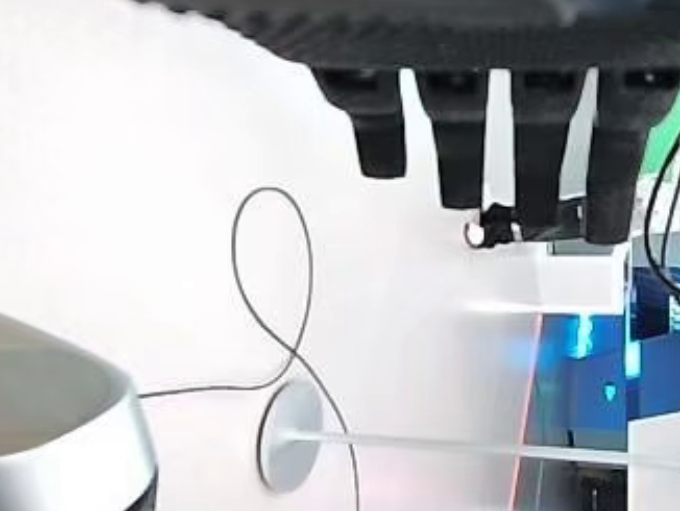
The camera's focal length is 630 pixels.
The camera depth at pixel (224, 351) is 135.9 centimetres.
The camera sees pixel (40, 65) at a depth of 104.2 centimetres.
Pixel (591, 228) and pixel (224, 351) sit about 125.7 centimetres from each other.
